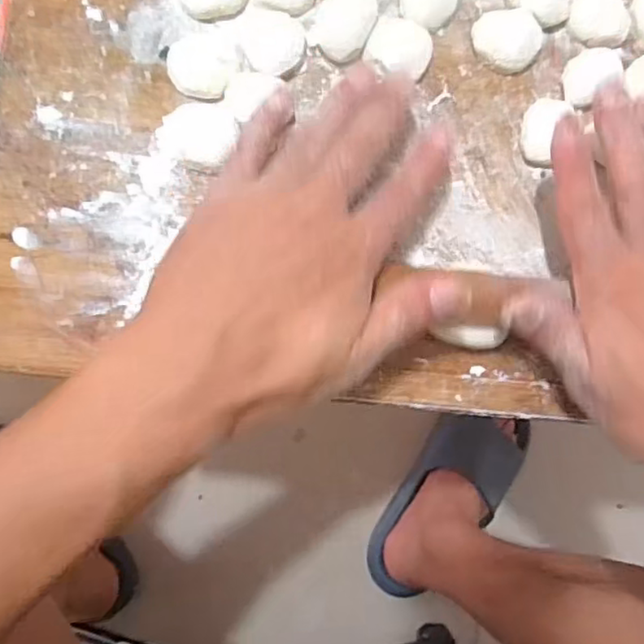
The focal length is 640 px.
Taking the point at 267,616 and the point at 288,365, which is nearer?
the point at 288,365

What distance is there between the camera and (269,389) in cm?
25.7

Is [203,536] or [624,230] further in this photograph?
[203,536]

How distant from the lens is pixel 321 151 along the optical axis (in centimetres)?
28.9

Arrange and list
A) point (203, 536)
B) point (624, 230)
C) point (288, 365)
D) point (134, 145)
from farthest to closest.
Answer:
point (203, 536) → point (134, 145) → point (624, 230) → point (288, 365)

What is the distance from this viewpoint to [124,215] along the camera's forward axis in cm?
32.3

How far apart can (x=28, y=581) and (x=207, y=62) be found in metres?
0.245

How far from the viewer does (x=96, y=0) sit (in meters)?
0.329

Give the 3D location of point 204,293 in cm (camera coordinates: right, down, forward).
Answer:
(-4.8, -1.1, 26.0)

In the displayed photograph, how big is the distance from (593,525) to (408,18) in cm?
68.5

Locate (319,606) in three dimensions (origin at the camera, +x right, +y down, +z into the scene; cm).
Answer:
(-0.3, 34.4, 78.0)

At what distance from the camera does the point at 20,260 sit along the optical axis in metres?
0.316

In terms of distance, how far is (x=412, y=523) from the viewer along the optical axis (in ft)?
2.324

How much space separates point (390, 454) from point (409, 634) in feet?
0.699

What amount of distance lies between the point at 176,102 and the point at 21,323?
13.4 centimetres

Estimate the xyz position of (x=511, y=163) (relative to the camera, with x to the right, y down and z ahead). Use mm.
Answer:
(104, -88, 346)

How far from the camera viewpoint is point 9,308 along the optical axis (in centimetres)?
31.4

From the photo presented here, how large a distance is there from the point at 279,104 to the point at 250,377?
0.131m

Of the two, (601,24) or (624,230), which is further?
(601,24)

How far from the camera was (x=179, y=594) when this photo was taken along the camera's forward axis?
75.7 centimetres

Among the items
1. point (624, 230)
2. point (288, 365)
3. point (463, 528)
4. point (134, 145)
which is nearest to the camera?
point (288, 365)

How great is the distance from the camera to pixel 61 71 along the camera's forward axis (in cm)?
32.5

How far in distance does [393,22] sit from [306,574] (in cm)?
64.9
